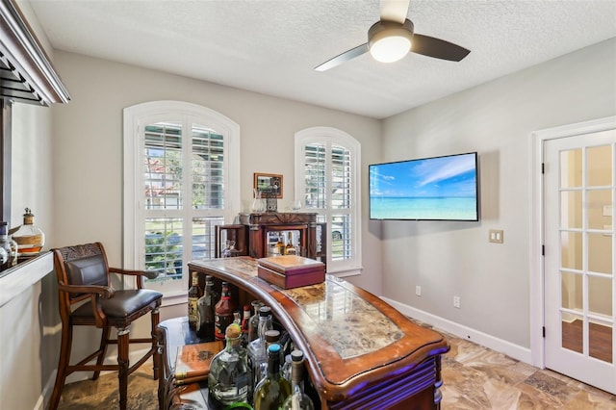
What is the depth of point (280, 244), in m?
3.148
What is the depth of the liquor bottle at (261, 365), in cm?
87.1
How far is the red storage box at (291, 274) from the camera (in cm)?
120.9
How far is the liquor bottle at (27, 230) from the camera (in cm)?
150.4
